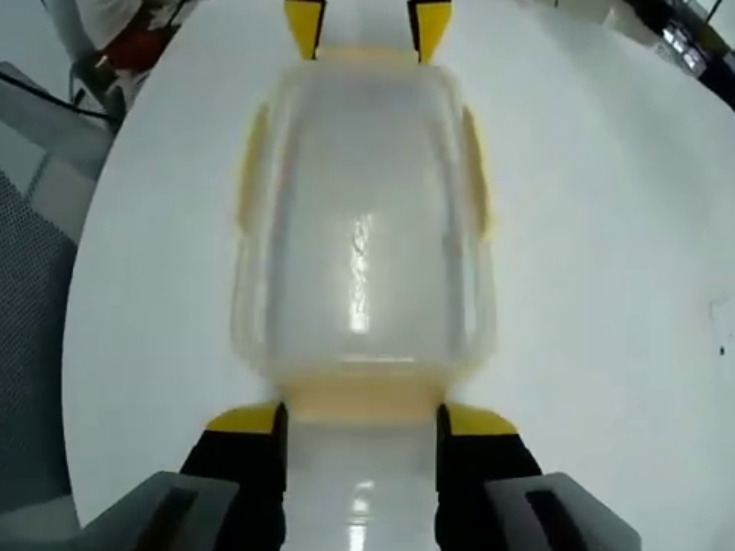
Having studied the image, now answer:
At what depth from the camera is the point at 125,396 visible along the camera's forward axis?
15.7 centimetres

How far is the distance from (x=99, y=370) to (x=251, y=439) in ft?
0.57

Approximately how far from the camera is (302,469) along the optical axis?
5.97 inches

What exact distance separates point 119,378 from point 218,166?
6.47 inches

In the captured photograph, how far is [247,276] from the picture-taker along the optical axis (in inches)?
7.07

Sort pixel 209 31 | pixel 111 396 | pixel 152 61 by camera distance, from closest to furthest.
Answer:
pixel 111 396 → pixel 209 31 → pixel 152 61

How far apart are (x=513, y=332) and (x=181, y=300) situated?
20.0 centimetres

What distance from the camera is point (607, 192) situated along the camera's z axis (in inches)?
7.93

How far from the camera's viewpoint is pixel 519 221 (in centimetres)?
19.2

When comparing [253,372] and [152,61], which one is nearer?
[253,372]

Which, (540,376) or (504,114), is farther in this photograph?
(504,114)

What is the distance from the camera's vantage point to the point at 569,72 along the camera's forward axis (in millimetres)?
244

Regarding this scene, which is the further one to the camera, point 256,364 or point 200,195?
point 200,195

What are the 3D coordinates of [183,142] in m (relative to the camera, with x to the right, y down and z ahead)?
(-0.145, -0.105, 0.210)

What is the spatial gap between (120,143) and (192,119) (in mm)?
81

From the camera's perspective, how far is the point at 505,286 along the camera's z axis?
0.592ft

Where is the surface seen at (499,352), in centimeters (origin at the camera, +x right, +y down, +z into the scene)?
(7.6, 4.4, 17.0)

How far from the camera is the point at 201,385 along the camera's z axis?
0.534 ft

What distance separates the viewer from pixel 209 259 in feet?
0.60

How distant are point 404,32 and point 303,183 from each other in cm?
20.2

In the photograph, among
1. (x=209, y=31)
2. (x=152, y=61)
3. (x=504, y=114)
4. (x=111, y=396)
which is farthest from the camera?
(x=152, y=61)

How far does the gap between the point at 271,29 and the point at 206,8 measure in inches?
6.43

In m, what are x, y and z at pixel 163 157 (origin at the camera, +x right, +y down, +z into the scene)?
(-0.161, -0.092, 0.206)
